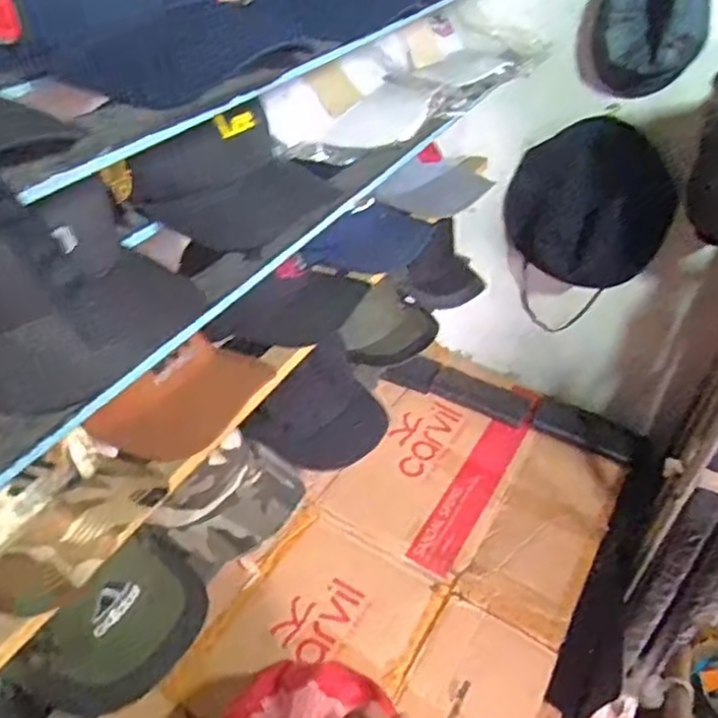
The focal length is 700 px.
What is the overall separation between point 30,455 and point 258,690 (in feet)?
1.384

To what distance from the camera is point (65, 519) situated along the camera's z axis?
0.576 meters

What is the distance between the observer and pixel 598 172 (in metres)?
1.097

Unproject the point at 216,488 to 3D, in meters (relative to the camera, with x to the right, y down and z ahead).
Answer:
(-0.157, 0.144, 0.791)

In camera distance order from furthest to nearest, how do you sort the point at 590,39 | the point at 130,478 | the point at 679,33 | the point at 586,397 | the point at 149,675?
the point at 586,397, the point at 590,39, the point at 679,33, the point at 149,675, the point at 130,478

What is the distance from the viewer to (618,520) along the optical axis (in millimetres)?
1204

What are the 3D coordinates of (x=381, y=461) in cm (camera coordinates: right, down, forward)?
(3.9, 17.5, 120.2)

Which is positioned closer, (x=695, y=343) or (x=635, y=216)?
(x=635, y=216)

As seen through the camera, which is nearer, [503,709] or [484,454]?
[503,709]

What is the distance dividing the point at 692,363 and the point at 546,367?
0.876 ft

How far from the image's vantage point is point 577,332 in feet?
4.273

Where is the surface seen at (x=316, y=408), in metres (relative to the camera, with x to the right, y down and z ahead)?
(-0.055, 0.065, 0.923)

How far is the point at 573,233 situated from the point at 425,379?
1.254ft

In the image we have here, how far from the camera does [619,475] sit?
1.205 meters

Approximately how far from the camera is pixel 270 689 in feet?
2.349

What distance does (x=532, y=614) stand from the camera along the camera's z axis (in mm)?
1009

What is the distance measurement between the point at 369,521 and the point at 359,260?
0.436m

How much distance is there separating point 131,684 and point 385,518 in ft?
1.685

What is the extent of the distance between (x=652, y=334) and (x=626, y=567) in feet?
1.343

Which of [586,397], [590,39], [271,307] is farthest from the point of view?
[586,397]

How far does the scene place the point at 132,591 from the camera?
2.353 feet

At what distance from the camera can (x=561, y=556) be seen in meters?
1.096
